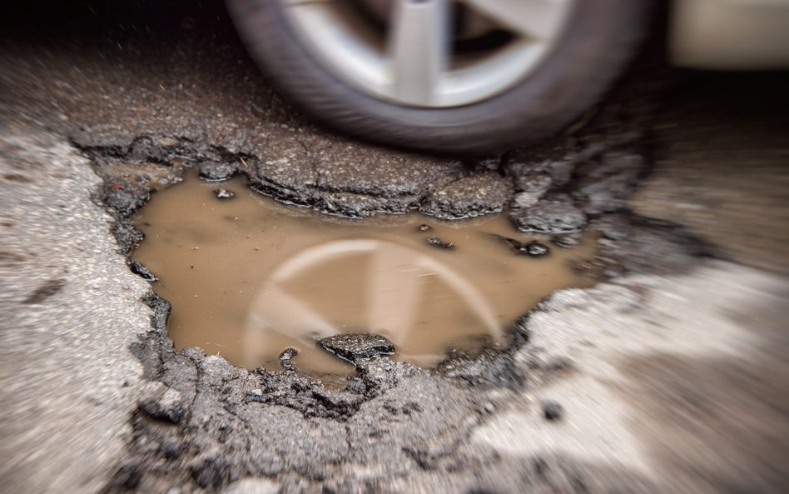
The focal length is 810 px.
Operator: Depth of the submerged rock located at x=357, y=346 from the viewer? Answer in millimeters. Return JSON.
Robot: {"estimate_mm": 969}
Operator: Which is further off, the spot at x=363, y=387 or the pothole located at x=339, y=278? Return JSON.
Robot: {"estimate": "pothole located at x=339, y=278"}
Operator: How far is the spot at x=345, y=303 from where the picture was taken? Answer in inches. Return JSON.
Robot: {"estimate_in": 40.5}
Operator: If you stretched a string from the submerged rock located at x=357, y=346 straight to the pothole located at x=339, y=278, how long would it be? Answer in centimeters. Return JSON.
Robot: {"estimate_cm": 12.5}
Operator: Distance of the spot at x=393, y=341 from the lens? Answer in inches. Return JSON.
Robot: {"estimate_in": 38.6}
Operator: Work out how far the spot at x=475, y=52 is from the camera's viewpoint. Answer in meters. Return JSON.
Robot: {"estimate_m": 1.203}
